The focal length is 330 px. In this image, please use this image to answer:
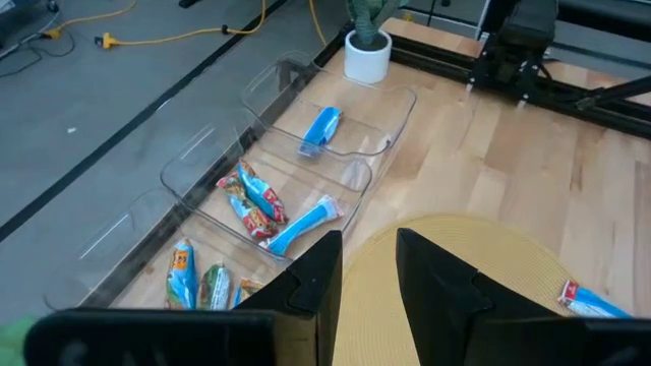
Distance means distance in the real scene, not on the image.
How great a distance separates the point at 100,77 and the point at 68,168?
744 mm

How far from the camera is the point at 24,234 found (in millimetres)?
1445

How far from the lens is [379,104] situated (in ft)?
2.203

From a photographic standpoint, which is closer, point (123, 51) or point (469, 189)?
point (469, 189)

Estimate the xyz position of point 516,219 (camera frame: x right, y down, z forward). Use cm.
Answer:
(29.7, 5.2, 51.7)

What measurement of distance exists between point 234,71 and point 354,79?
1.623 metres

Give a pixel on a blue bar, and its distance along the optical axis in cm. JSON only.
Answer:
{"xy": [324, 128], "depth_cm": 59.2}

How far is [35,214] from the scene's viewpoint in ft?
4.939

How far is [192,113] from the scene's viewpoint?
6.189 ft

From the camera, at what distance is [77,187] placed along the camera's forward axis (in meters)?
1.587

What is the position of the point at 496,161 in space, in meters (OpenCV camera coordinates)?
(0.301, -0.045, 0.585)

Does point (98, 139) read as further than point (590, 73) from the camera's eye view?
Yes

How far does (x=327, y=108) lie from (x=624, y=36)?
2.514 ft

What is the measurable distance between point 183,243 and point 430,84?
57.4cm

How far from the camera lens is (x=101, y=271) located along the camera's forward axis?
16.79 inches

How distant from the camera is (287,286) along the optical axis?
0.218ft

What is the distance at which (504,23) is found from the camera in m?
0.589

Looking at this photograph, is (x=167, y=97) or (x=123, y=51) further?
(x=123, y=51)
